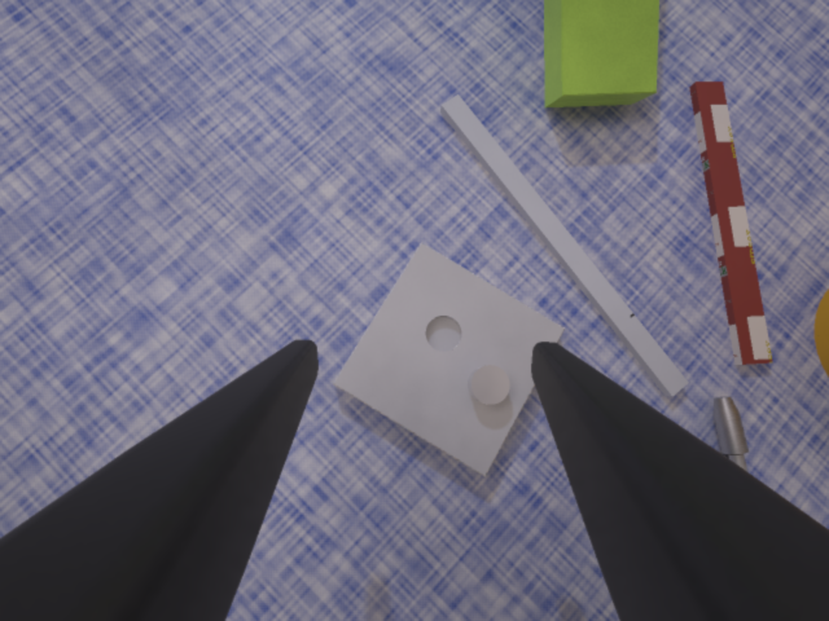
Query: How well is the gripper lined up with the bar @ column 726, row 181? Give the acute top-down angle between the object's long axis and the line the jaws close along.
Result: 86°
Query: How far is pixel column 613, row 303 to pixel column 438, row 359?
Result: 80 mm
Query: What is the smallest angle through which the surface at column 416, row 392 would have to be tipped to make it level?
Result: 0°
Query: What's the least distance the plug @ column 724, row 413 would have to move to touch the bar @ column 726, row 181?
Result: 15 mm
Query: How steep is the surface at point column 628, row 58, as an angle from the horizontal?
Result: 19°
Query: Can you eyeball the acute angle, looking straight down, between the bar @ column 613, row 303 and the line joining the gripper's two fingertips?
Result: 53°
